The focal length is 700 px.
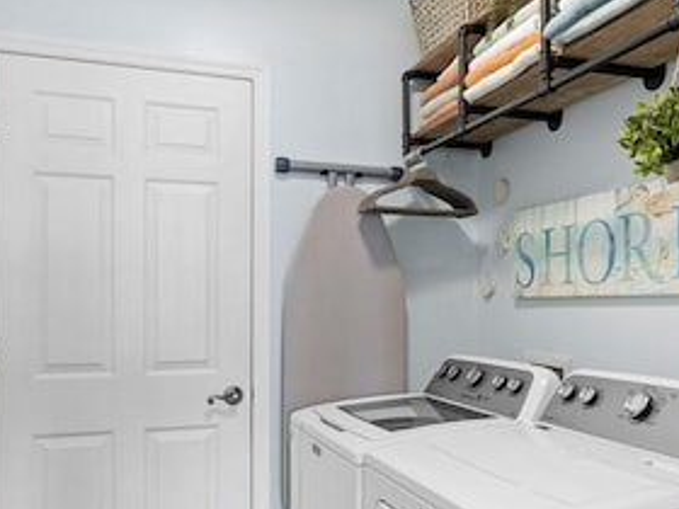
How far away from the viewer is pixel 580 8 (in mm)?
1655

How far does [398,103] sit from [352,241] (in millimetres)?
627

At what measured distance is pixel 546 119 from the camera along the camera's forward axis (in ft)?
7.68

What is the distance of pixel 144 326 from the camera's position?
8.20 feet

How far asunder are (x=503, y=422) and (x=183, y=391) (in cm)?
118

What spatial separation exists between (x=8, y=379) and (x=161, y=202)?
77 centimetres

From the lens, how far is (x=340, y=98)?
2.78m

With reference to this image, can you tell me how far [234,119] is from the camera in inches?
104

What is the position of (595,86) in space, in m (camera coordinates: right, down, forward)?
(0.75, -0.48, 2.02)

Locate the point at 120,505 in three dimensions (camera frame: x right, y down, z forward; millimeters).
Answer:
(-756, 882, 2440)

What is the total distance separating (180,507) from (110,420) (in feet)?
1.32

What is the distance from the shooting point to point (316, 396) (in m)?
2.55

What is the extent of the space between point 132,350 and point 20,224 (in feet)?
1.79

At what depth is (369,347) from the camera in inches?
104

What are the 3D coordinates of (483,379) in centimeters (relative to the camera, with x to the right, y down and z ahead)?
(49, 42, 226)

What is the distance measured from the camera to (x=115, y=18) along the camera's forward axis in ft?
8.40

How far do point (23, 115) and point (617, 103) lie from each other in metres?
1.90

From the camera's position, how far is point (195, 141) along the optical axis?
2.60 meters
